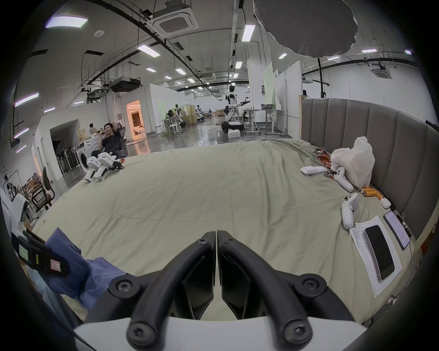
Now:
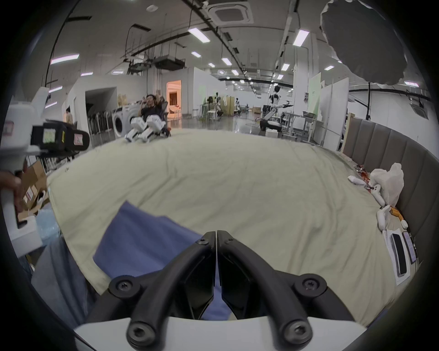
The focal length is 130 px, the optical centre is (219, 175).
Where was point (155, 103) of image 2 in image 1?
[113, 131]
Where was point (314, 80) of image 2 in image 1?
[268, 71]
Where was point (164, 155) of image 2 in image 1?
[111, 194]
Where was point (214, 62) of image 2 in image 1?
[170, 74]
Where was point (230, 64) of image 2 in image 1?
[185, 73]
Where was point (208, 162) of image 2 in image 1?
[143, 195]
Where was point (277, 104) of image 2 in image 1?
[235, 103]
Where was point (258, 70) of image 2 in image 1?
[213, 73]
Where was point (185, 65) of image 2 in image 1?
[141, 83]
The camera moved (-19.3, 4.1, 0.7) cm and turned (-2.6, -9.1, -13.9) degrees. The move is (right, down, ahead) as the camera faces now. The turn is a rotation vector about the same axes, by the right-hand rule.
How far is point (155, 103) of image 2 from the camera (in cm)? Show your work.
Match in image 1: (113, 131)
Lens distortion: too large to triangulate
Estimated depth ≈ 205.2 cm
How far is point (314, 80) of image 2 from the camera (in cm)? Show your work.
Match in image 1: (268, 71)
Lens distortion: too large to triangulate
Estimated depth ≈ 246.5 cm
